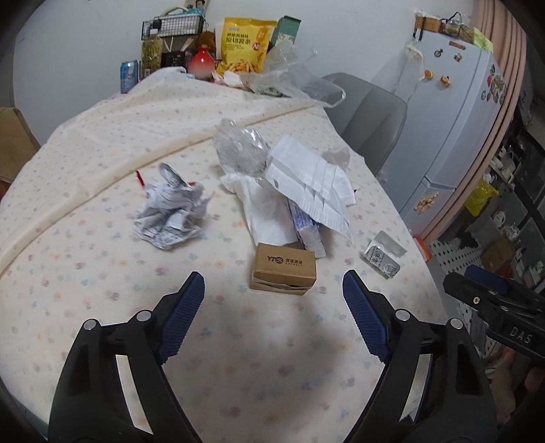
**Question:** Would a line sliding down from the top of the photo reach the silver pill blister seen at (x=383, y=256) before the red vase seen at (x=201, y=63)? Return JSON.
**Answer:** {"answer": "no"}

**Question:** Consider two statements: the silver pill blister seen at (x=383, y=256) is to the right of the red vase seen at (x=201, y=63), and the silver pill blister seen at (x=383, y=256) is to the left of the red vase seen at (x=201, y=63). Which statement holds, the second claim or the first claim? Return JSON.
**Answer:** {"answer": "the first claim"}

**Question:** A horizontal scan of the image sees the red vase seen at (x=201, y=63) before the silver pill blister seen at (x=383, y=256). At which edge, right or left, does the scan finish? Return JSON.
**Answer:** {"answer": "right"}

**Question:** Rebuilding this photo as paper cutout layers, should the silver pill blister seen at (x=383, y=256) be placed behind the red vase seen at (x=201, y=63)? Return JSON.
**Answer:** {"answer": "no"}

